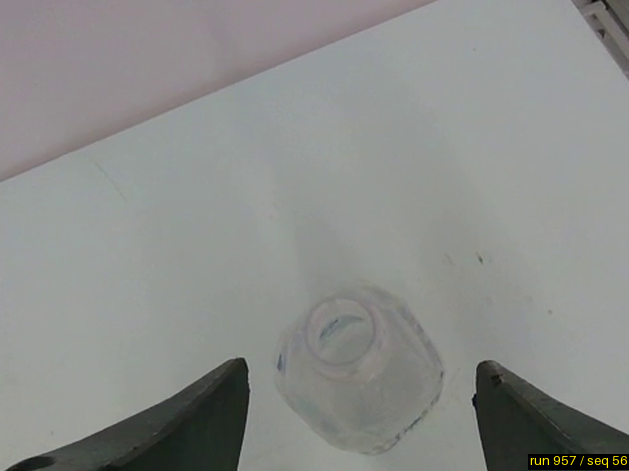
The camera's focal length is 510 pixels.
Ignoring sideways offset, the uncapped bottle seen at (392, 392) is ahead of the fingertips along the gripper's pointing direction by 10.2 cm.
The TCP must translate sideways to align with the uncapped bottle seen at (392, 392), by 2.0 cm right.
